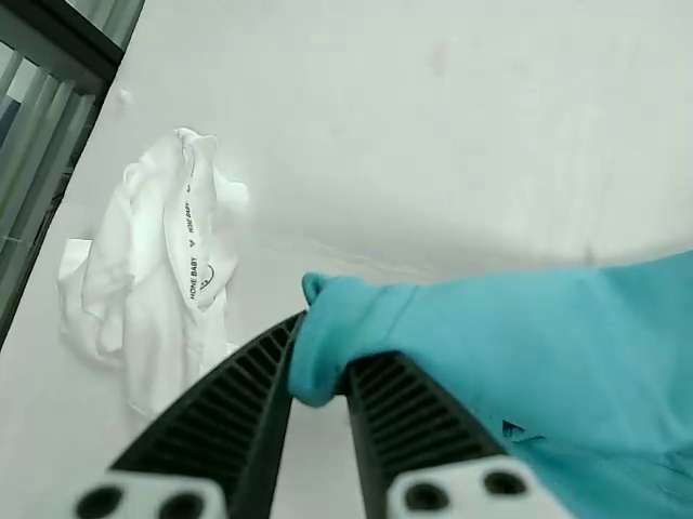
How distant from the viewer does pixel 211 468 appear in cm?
8.2

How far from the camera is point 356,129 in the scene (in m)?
0.348

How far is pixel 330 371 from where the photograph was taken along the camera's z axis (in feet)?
0.388

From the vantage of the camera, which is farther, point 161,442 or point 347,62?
point 347,62

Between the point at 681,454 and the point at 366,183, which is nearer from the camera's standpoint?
the point at 681,454

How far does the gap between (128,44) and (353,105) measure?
254 millimetres

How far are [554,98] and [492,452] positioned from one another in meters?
0.281

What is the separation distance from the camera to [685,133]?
27.6 cm

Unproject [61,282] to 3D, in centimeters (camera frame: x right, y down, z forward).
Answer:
(-20.0, 1.6, 34.4)

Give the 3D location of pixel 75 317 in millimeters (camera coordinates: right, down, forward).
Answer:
(-183, 39, 332)

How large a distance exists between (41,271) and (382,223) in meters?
0.294

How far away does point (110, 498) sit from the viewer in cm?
7.2

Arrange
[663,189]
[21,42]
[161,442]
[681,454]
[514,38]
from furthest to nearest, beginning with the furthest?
[21,42] → [514,38] → [663,189] → [681,454] → [161,442]

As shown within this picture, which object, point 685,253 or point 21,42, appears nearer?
point 685,253

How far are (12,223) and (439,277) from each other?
14.78 inches

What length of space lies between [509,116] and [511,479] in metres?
0.279

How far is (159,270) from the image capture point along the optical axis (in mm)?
312

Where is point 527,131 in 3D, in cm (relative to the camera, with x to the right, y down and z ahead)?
(11.3, -8.0, 30.6)

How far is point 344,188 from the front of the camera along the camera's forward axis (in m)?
0.337

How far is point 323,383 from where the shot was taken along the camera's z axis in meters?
0.117

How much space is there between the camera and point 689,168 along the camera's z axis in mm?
270

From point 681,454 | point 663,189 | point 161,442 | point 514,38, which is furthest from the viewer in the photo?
point 514,38

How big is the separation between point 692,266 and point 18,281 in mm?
492
